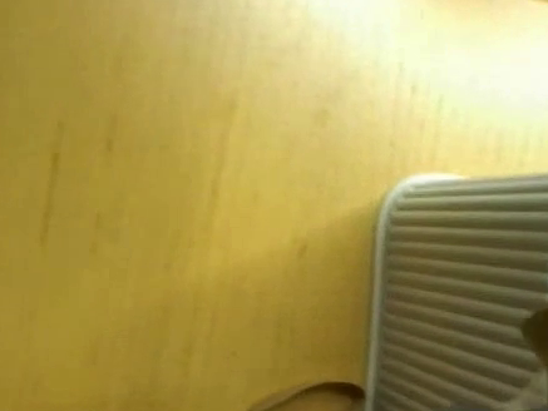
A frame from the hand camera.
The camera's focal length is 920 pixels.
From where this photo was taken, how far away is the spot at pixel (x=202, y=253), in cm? 39.9 centimeters
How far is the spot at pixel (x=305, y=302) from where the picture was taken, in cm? 40.6 centimeters
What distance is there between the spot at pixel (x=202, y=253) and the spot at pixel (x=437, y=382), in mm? 117 millimeters
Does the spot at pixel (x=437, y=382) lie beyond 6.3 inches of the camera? Yes
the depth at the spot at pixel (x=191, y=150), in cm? 40.1 centimeters
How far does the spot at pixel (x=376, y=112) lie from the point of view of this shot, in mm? 416 millimeters
